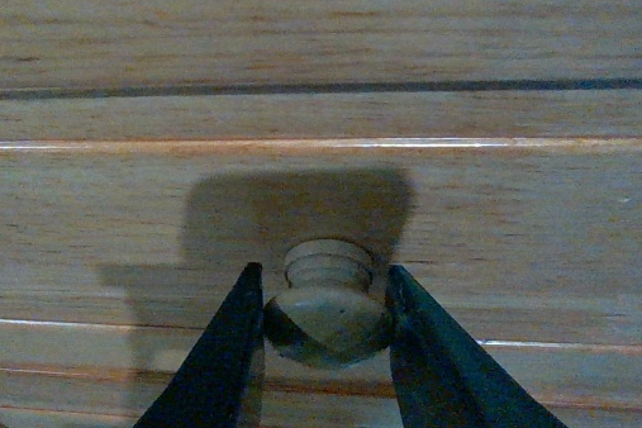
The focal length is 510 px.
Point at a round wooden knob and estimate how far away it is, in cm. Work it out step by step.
Pixel: (326, 317)
Edges: (320, 238), (331, 367)
Size in pixels = sqrt((331 - 320)^2 + (367 - 238)^2) = 129 px
Real size: about 2.3 cm
Depth = focal length * real size / size in pixels = 510 * 2.3 / 129 = 9.1 cm
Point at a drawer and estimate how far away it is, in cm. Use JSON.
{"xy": [65, 209], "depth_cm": 9.7}
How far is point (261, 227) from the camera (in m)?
0.096
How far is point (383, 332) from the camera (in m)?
0.089
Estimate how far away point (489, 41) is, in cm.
6.6
